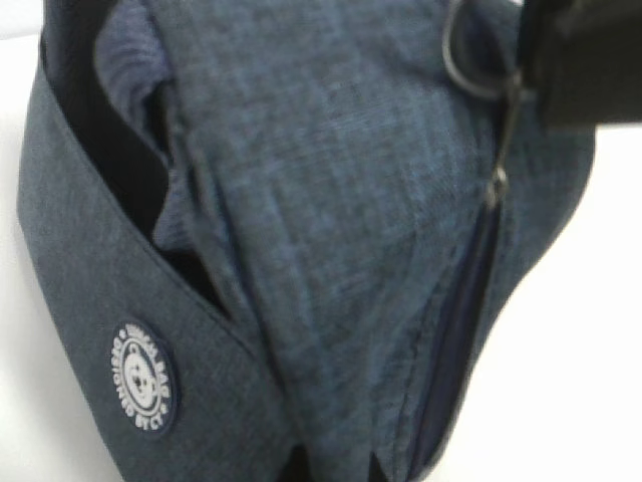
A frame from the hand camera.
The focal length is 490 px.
Depth estimate for the spot at pixel 490,416, please. I need it in cm. Round it.
=> I'd estimate 28 cm.
Give me the depth of the spot at pixel 533,458. I need it in cm. Round it.
=> Maybe 26 cm.
Find the depth of the spot at pixel 9,288. I need it in cm. Round it.
=> About 26 cm.
